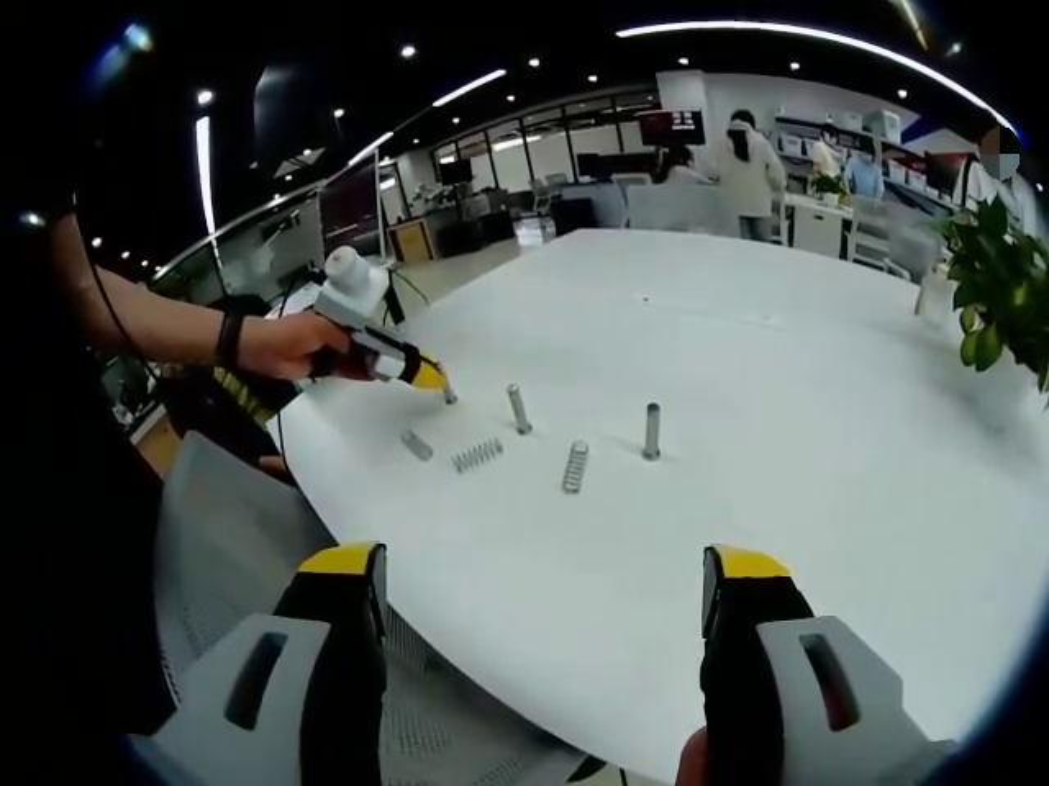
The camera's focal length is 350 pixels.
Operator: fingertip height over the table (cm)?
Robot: about 12.1 cm
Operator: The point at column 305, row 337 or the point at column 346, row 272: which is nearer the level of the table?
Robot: the point at column 305, row 337
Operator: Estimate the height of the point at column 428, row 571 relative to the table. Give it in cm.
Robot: about 0.0 cm
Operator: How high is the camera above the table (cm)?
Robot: about 24.5 cm
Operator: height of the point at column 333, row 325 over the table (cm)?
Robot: about 16.3 cm
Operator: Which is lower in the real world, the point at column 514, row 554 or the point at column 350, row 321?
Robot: the point at column 514, row 554
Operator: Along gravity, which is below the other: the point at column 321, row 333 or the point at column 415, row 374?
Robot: the point at column 415, row 374
